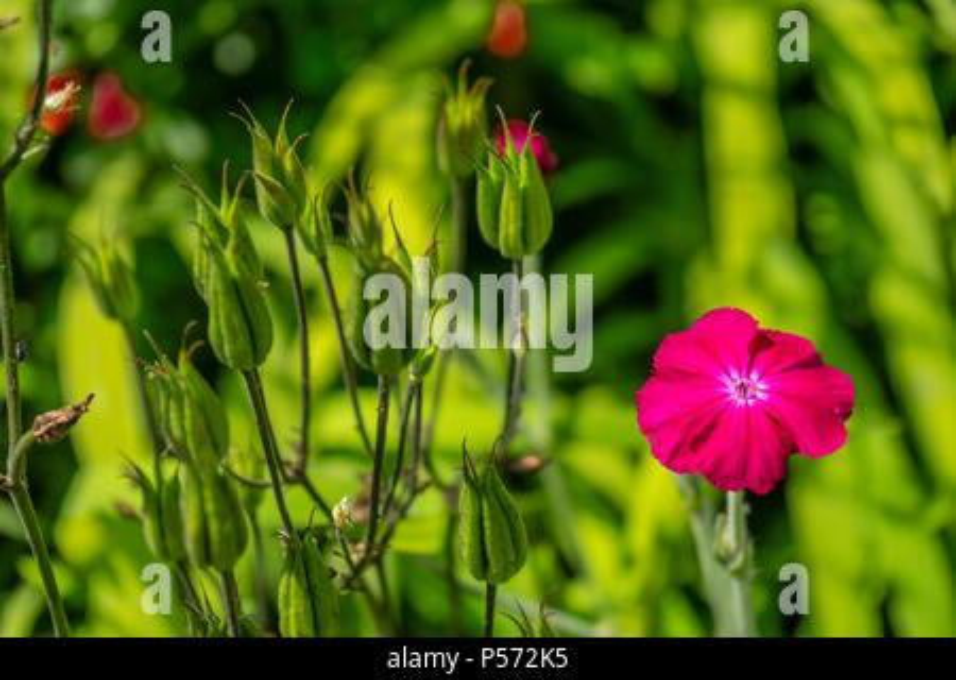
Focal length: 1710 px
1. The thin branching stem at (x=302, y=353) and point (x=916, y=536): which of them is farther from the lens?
Point (x=916, y=536)
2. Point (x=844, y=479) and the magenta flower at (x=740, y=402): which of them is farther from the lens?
Point (x=844, y=479)
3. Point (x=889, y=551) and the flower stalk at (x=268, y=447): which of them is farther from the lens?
Point (x=889, y=551)
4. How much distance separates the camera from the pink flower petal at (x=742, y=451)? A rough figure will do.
24 cm
